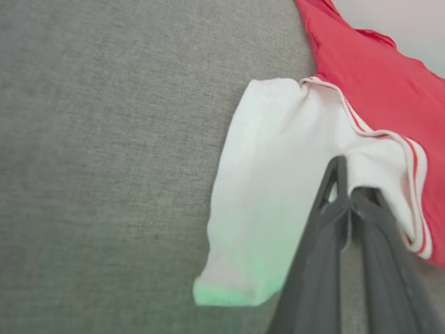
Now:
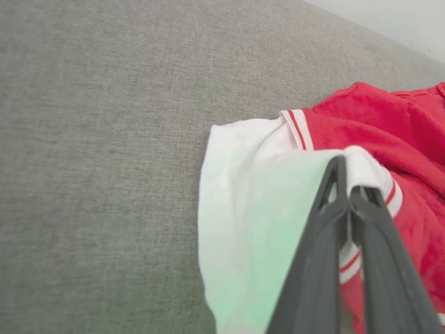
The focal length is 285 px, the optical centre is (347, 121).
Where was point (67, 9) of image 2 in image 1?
[111, 36]
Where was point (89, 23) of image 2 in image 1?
[134, 56]
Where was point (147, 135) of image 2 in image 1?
[197, 210]
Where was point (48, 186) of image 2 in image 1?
[80, 289]
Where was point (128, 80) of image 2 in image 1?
[177, 135]
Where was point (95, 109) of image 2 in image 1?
[139, 176]
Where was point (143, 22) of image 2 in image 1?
[194, 57]
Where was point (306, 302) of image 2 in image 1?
on the gripper
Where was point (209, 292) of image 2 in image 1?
out of view
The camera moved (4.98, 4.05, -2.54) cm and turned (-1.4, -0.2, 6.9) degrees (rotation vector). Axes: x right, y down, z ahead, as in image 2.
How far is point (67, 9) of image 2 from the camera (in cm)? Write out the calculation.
In image 1: (111, 36)
Lens distortion: too large to triangulate
Depth: about 18.8 cm
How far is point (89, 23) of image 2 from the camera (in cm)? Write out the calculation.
In image 1: (134, 56)
Lens distortion: too large to triangulate
Depth: about 18.9 cm
